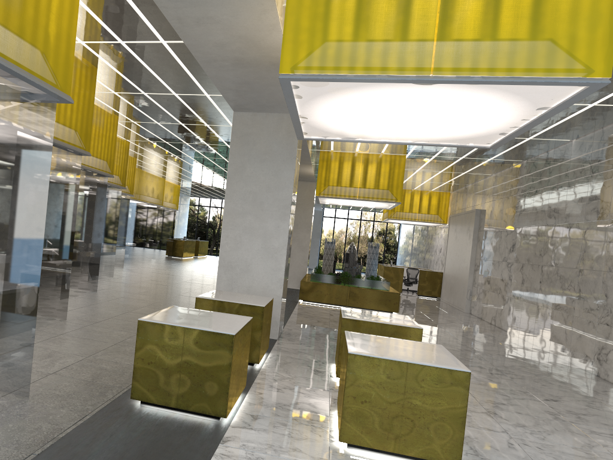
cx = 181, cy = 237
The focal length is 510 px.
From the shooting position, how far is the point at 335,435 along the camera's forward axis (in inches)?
252

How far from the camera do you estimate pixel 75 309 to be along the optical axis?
1341 cm

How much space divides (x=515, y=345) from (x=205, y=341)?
12.8 m

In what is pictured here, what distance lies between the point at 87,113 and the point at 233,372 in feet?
24.3

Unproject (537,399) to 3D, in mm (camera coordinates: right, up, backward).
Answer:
(6295, -2877, -9076)

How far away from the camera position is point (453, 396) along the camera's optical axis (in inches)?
221

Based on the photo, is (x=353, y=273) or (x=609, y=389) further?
(x=353, y=273)

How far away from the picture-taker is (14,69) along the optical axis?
540cm

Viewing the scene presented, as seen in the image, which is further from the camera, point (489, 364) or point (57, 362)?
point (489, 364)

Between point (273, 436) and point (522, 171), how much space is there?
53.8 ft

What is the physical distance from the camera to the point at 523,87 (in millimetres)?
5176

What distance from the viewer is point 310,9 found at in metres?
5.51

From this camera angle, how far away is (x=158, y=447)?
5.52 m

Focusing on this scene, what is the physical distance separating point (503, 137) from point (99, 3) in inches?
255

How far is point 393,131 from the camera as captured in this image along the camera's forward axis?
7.64 meters

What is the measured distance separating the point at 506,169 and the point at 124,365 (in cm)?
1774

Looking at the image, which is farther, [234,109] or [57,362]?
[234,109]

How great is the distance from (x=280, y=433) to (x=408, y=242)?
130 feet

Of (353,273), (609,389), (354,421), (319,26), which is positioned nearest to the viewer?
(319,26)

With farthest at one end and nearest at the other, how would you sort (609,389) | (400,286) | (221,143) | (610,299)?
1. (400,286)
2. (221,143)
3. (610,299)
4. (609,389)

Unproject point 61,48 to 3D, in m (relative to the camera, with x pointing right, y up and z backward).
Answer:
(-1.48, 2.34, -6.33)

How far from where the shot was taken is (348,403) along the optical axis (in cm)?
592

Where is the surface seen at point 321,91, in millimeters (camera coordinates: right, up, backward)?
(1650, 1718, -6023)
